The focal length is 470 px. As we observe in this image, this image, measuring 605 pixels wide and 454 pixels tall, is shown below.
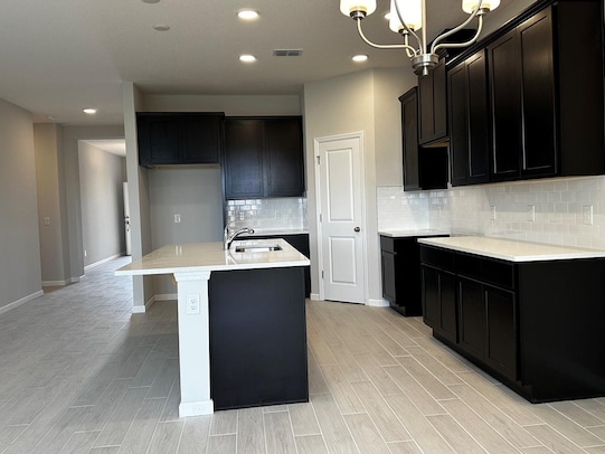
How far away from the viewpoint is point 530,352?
2.75 meters

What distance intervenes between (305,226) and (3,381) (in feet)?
13.3

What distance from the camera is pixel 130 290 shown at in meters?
7.76

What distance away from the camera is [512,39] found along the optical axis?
3028 millimetres

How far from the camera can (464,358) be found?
12.0 ft

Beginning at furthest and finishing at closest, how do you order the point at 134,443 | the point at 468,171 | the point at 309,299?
1. the point at 309,299
2. the point at 468,171
3. the point at 134,443

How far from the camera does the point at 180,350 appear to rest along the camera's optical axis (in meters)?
2.89

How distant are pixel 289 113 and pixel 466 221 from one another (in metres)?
3.27

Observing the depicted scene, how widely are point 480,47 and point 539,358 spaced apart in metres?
2.23

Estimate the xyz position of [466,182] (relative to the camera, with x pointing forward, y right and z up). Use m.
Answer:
(3.82, 1.36, 0.37)

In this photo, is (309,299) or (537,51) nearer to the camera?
(537,51)

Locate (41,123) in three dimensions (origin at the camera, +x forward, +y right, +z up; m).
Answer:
(8.34, -4.63, 1.84)

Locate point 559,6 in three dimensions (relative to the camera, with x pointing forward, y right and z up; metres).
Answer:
(2.64, 1.50, 1.28)

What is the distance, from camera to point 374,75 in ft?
18.0

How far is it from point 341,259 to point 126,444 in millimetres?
3695

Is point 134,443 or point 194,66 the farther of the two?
point 194,66

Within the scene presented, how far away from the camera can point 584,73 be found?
107 inches

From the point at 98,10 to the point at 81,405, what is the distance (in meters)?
2.93

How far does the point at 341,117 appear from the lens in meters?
5.79

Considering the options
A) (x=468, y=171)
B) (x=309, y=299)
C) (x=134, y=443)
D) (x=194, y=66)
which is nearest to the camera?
(x=134, y=443)

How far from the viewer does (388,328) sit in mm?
4653

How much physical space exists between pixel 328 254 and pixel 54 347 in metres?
3.18

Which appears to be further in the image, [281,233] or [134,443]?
[281,233]
